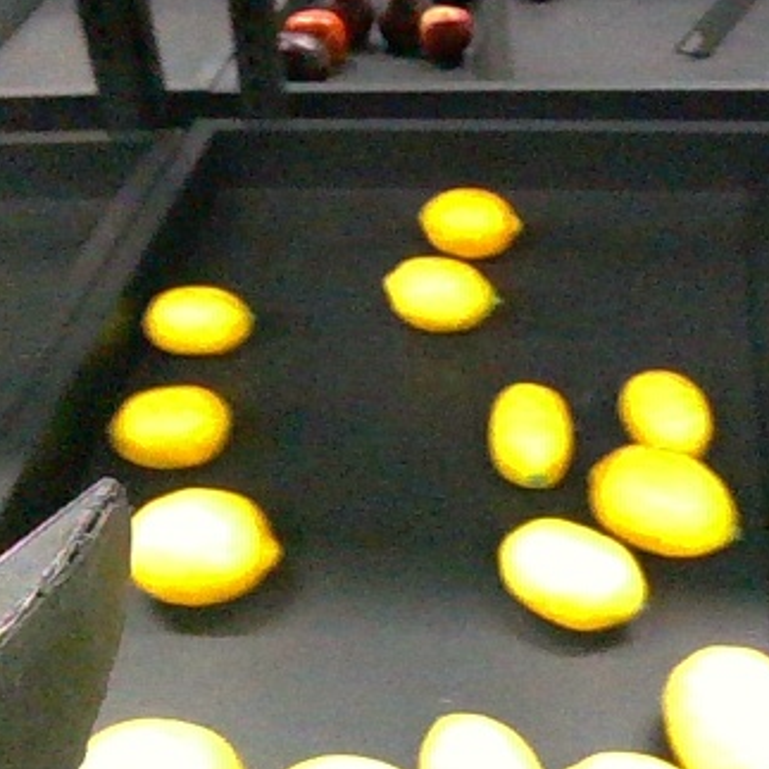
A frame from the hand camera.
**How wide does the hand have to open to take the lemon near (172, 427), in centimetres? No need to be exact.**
8

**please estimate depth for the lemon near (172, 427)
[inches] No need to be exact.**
26

